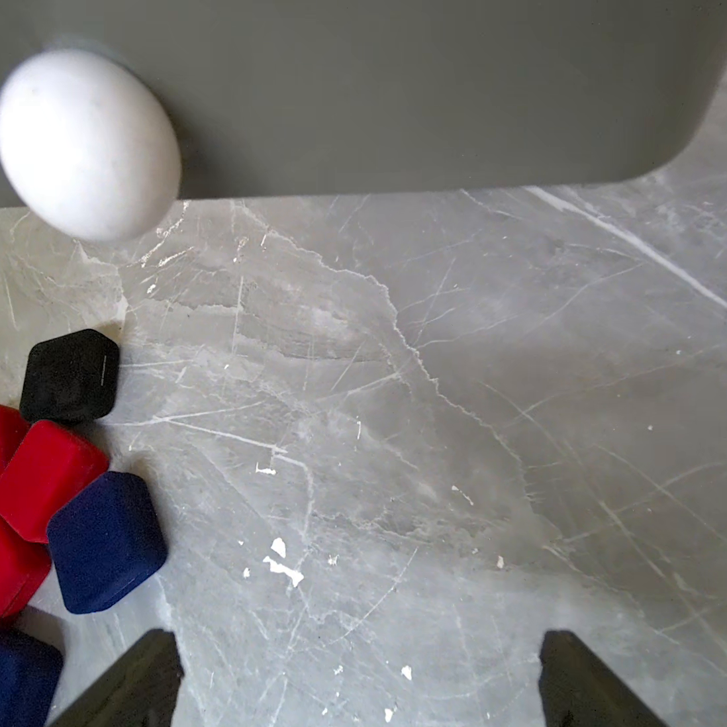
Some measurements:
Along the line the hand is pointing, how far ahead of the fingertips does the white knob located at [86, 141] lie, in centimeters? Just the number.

1.8

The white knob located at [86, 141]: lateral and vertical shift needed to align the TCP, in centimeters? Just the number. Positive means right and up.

[-4.3, +9.0]

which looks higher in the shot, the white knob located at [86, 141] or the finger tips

the white knob located at [86, 141]

